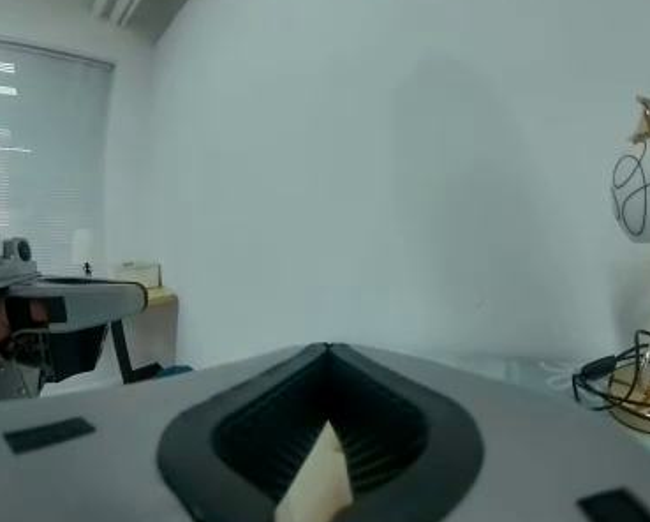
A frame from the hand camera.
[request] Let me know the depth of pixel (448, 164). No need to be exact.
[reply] 484 millimetres
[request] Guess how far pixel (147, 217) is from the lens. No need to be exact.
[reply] 1554 millimetres
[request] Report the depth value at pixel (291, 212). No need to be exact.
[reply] 764 millimetres
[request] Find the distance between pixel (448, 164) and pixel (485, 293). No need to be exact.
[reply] 269 millimetres
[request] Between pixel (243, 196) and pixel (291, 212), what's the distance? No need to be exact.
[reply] 238 millimetres
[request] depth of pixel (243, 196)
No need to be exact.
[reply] 888 millimetres
